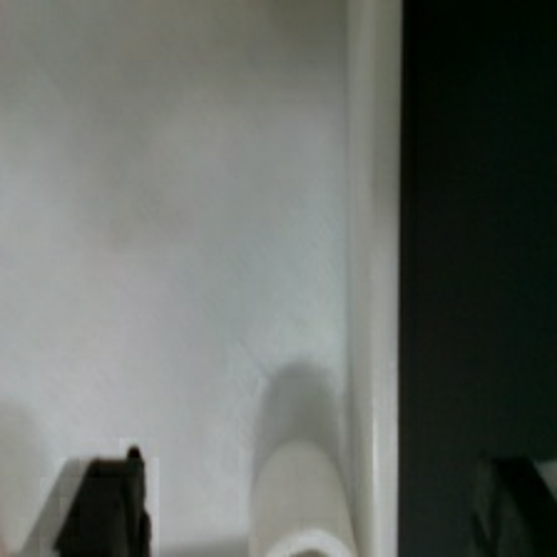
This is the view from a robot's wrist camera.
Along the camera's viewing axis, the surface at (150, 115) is 111 mm out.
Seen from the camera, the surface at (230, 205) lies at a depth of 117 mm.
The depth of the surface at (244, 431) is 129 mm.
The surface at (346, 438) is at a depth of 130 mm.
